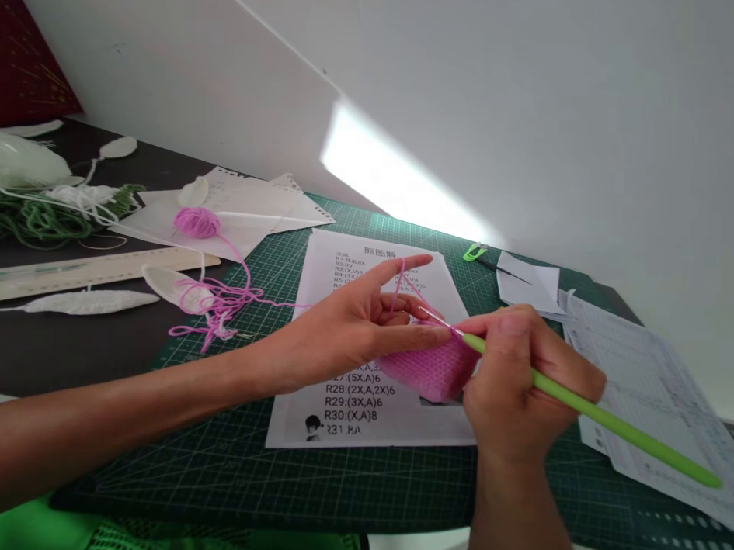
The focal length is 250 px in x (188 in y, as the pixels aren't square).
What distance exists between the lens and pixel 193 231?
0.24m

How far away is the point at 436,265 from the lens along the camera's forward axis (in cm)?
37.1

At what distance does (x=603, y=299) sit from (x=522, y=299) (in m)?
0.22

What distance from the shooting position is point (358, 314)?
13.9 centimetres

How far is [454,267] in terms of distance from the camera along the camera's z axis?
38.7 cm

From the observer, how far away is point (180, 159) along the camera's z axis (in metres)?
0.34

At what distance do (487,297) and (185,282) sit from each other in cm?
36.7

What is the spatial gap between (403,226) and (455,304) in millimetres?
195

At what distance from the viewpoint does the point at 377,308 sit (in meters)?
0.17

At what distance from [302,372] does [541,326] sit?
126 millimetres

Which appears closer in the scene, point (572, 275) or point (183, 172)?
point (183, 172)

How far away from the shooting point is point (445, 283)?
13.66 inches

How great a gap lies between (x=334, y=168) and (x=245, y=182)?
14.1 centimetres

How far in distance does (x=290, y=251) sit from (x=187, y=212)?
0.12 meters

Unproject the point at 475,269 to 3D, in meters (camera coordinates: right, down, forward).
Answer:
(0.170, -0.013, 0.403)

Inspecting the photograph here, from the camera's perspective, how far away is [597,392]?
127mm

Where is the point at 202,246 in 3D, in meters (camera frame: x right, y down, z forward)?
(-0.174, -0.040, 0.245)

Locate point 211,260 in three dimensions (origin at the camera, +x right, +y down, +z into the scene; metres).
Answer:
(-0.159, -0.020, 0.239)

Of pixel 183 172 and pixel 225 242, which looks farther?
pixel 183 172

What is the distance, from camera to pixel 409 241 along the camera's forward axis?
398 millimetres

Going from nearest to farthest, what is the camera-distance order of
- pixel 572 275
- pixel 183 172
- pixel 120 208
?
pixel 120 208 → pixel 183 172 → pixel 572 275

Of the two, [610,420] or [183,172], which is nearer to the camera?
[610,420]

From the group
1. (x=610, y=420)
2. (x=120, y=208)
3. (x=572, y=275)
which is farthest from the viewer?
(x=572, y=275)
